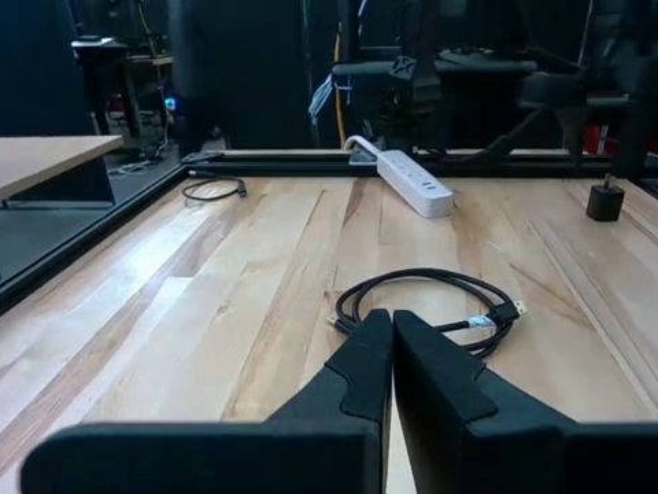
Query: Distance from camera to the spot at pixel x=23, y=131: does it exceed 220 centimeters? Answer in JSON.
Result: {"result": true}
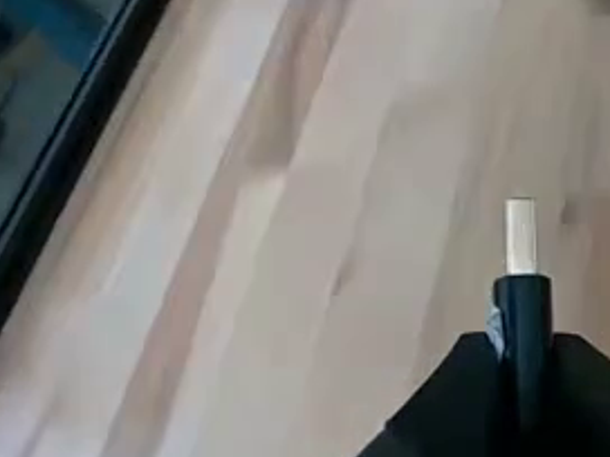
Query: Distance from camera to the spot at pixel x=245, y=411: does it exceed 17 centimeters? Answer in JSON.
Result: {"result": true}
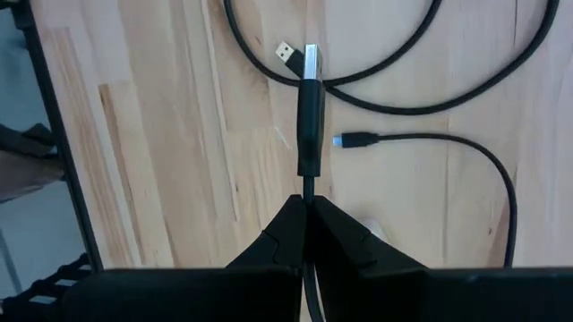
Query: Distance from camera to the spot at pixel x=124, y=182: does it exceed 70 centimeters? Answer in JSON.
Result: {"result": false}
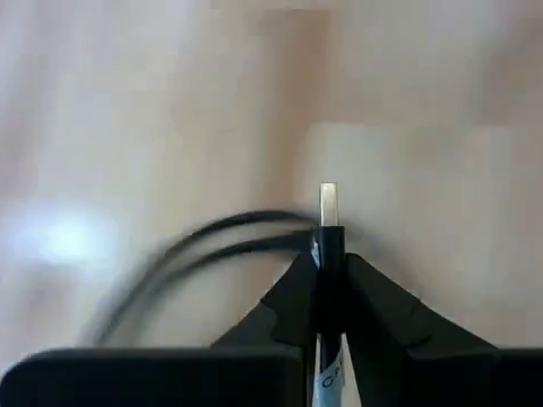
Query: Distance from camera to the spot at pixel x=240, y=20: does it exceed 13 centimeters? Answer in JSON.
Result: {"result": true}
